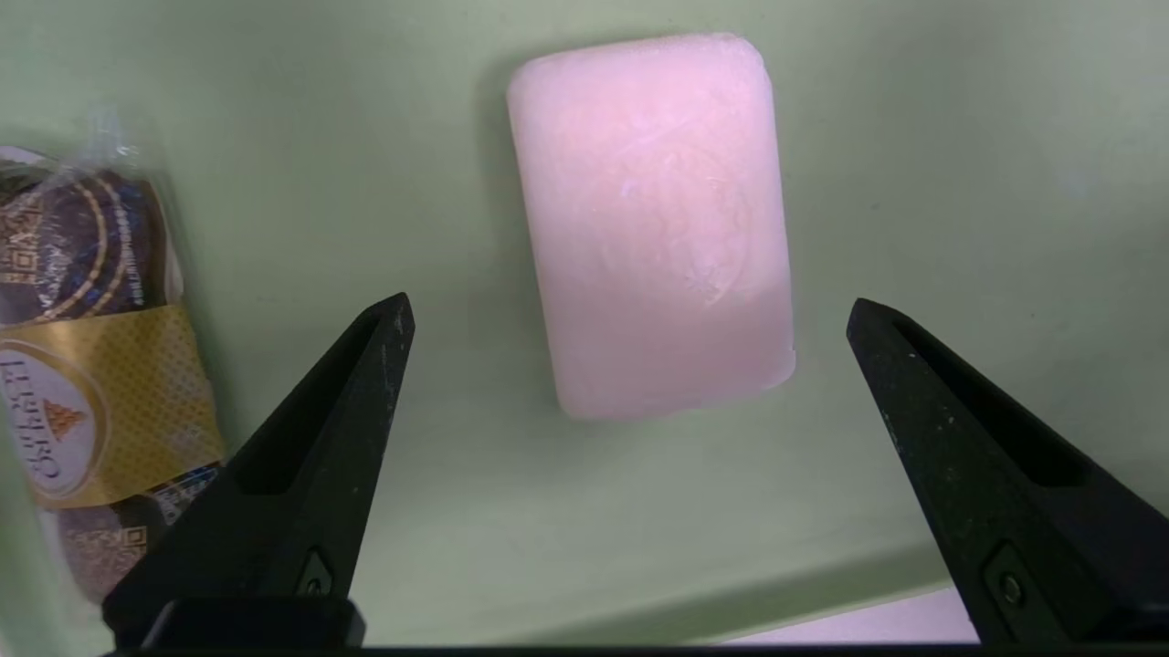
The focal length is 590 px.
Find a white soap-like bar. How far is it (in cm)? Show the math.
Location: (643, 115)
Endpoints: (631, 42), (689, 408)
Size in pixels = √((689 − 631)² + (408 − 42)²) = 371 px
Actual size ≈ 8.5 cm
Depth = focal length × actual size ÷ size in pixels = 590 × 8.5 ÷ 371 = 13.5 cm
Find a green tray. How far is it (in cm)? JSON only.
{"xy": [712, 523], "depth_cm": 17.8}
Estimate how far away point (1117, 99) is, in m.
0.161
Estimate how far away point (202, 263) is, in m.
0.159
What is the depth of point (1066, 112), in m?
0.161
